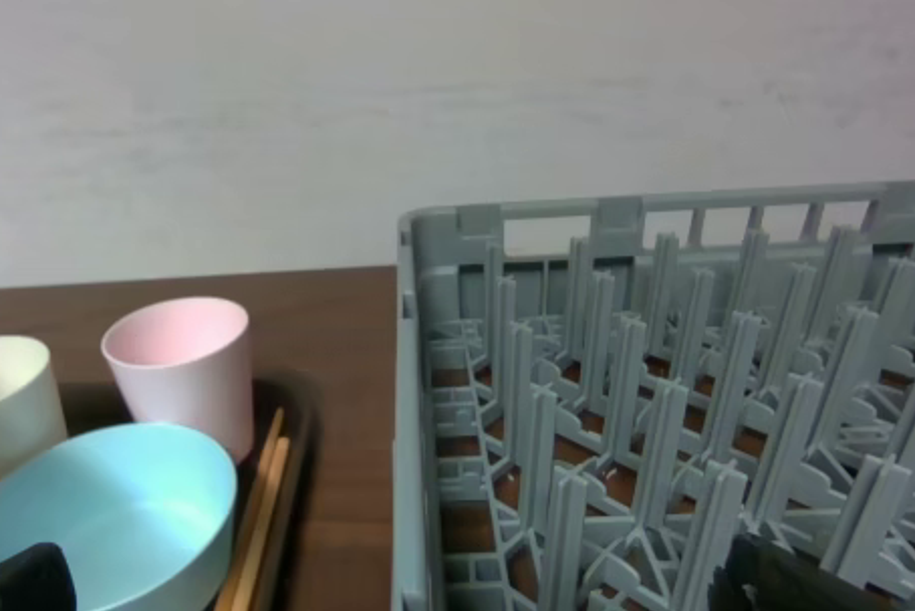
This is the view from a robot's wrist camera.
Prompt: Across the image, toward the pink cup at (172, 370), which way does the white cup at (7, 424) need to go? Left or right?
Response: Right.

Prompt: What displacement of the light-blue bowl at (121, 495), in camera-frame left/right, up/down and forward/back, would make it coincide with the pink cup at (172, 370)? Measure in mm.
Response: Right 32 millimeters / up 65 millimeters / back 19 millimeters.

Prompt: would the gripper's fingertips end up beyond the white cup at (7, 424) after going 110 millimeters forward?
Response: No.

